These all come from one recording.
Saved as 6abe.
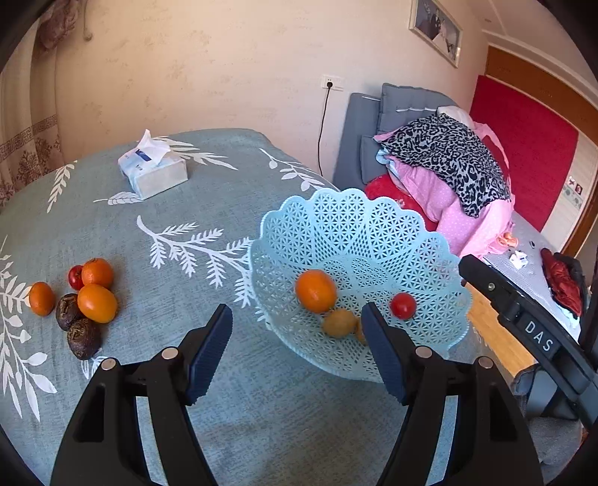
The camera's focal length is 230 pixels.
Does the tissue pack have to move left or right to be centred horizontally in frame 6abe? right
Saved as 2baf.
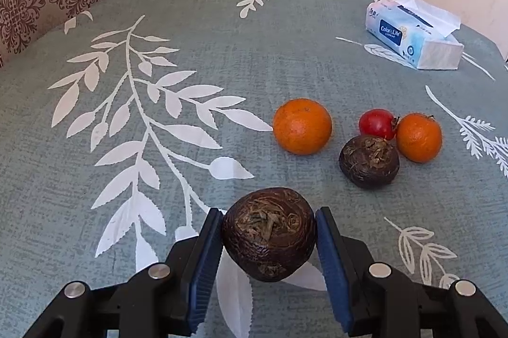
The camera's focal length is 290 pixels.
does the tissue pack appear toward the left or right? right
